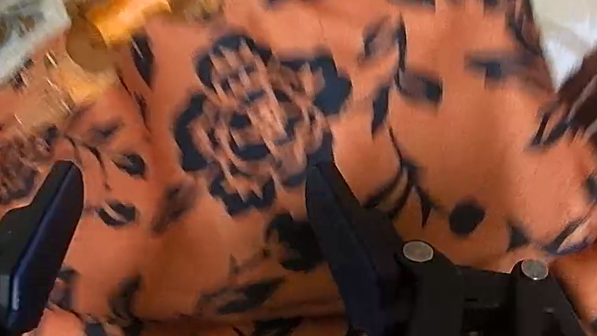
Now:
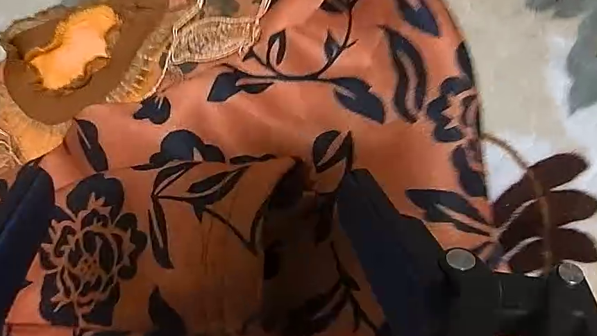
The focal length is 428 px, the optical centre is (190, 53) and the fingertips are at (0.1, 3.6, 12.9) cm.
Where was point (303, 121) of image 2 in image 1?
[355, 16]
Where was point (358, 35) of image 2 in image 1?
out of view
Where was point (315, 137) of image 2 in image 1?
[368, 31]
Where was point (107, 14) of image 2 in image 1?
out of view
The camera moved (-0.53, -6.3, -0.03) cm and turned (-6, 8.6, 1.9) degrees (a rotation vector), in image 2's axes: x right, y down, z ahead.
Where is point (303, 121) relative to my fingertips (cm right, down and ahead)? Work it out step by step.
Same point in image 1: (355, 16)
Lens distortion: small
Without the rotation = (355, 16) rotated by (6, -8.6, -1.9) degrees = (285, -31)
Parallax in y = -31 - 121 = -152 px
Pixels from centre = -31 - 53 = -84 px
Depth = (focal length * move down - pixels from centre * move ahead) / parallax = (428 * (-6.3) - (-84) * (-0.03)) / (-152) = (-2696.4 - 2.52) / (-152) = -2698.92 / (-152) = 17.8 cm
Right of the camera = (x - centre x) * depth / focal length = (303 - 190) * 17.8 / 428 = 4.7 cm
Down from the camera = (y - centre y) * depth / focal length = (121 - 53) * 17.8 / 428 = 2.8 cm
From the fingertips = (right, down, depth) - fingertips = (4.7, 2.8, 17.8) - (0.1, 3.6, 12.9) = (4.6, -0.8, 4.9) cm
Would closing now pinch that exact spot? no
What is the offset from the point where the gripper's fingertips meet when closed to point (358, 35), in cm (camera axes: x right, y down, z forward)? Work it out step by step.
Same point in image 1: out of view, so can't triangulate
Estimated depth ~ 17.7 cm
Right of the camera ~ 7.3 cm
Down from the camera ~ -0.8 cm
From the fingertips = (right, down, depth) - fingertips = (7.3, -0.8, 17.7) - (0.1, 3.6, 12.9) = (7.2, -4.4, 4.8) cm
Would closing now pinch that exact spot? no
